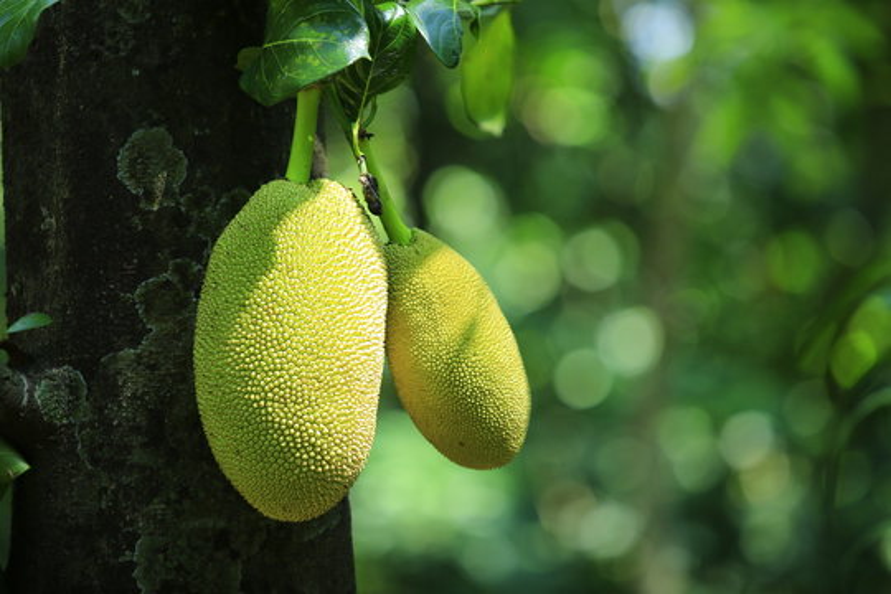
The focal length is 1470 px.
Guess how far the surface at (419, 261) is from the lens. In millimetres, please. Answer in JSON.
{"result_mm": 1148}
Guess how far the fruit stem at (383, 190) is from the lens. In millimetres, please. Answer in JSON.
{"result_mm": 1191}
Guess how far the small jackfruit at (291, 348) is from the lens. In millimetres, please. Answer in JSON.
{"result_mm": 1025}
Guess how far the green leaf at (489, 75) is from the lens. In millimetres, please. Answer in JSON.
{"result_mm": 1446}
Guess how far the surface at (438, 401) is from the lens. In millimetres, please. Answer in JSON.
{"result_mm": 1111}
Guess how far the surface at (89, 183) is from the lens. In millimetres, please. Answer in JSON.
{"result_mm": 1120}
